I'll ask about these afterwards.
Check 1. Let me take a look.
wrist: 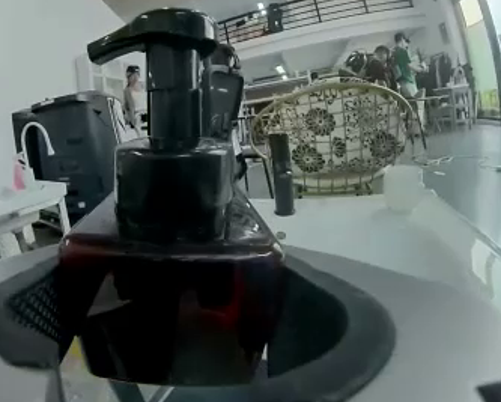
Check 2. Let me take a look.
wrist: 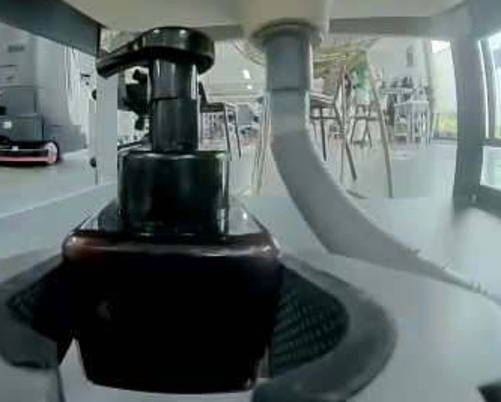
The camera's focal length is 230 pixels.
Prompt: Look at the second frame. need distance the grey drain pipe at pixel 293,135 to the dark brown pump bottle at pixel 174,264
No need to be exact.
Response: 13 cm

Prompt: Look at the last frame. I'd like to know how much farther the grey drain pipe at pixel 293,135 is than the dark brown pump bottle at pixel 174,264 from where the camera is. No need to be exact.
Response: 9 cm

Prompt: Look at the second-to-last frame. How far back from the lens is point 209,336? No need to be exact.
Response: 9 cm

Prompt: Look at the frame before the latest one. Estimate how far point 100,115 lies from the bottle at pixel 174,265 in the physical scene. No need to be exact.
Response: 165 cm

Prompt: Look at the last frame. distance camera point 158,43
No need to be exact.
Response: 7 cm

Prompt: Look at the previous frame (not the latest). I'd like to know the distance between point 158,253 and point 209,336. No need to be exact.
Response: 4 cm

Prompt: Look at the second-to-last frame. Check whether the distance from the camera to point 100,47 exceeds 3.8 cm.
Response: yes

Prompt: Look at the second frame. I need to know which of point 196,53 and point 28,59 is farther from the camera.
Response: point 28,59

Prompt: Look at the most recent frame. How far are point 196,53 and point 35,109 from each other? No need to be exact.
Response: 135 cm

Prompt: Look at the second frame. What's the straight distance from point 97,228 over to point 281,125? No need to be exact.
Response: 15 cm

